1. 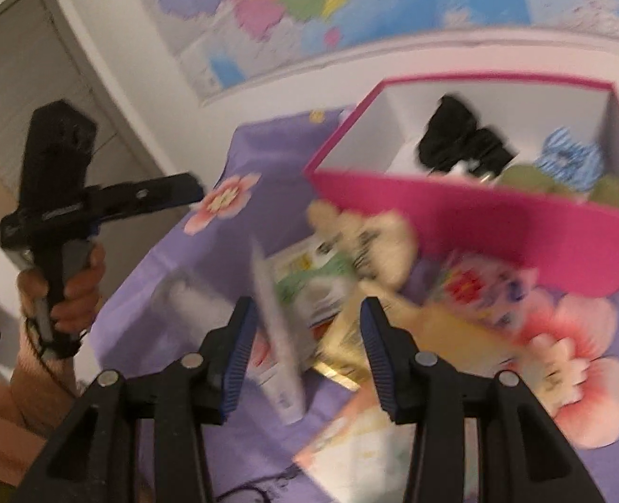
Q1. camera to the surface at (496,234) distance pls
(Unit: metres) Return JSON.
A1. {"value_m": 0.168}

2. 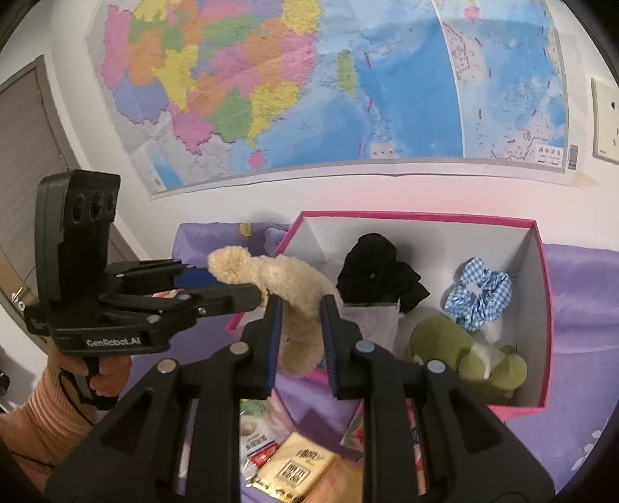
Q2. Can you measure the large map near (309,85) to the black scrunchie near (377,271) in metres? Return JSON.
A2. {"value_m": 0.219}

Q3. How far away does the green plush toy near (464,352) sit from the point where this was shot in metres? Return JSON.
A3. {"value_m": 0.145}

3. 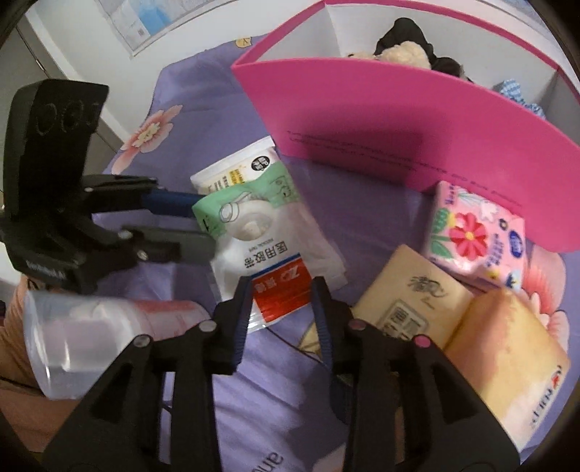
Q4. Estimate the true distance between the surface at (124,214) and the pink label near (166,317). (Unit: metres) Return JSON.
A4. {"value_m": 0.197}

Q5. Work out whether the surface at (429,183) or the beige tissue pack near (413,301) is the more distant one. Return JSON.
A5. {"value": "surface at (429,183)"}

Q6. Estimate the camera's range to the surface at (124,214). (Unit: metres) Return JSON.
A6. {"value_m": 0.229}

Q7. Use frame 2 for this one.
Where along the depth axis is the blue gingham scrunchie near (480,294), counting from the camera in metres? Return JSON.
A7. {"value_m": 0.200}

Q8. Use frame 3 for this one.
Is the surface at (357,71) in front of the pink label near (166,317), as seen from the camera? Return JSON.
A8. {"value": true}

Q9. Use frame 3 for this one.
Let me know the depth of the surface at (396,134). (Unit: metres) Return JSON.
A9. {"value_m": 0.103}

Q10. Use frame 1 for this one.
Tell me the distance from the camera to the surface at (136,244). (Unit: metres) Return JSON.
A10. {"value_m": 1.321}

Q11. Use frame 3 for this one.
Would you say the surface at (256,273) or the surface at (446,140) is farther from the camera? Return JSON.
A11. {"value": "surface at (256,273)"}

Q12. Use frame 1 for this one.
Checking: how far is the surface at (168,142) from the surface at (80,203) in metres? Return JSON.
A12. {"value_m": 1.202}

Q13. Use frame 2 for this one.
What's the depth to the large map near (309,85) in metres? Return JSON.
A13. {"value_m": 0.219}

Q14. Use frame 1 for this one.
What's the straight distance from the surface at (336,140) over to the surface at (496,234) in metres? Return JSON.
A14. {"value_m": 0.179}

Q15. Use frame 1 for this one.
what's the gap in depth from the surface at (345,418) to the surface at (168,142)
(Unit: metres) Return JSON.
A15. {"value_m": 0.991}

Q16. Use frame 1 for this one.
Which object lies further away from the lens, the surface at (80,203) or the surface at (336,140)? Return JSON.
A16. {"value": "surface at (336,140)"}

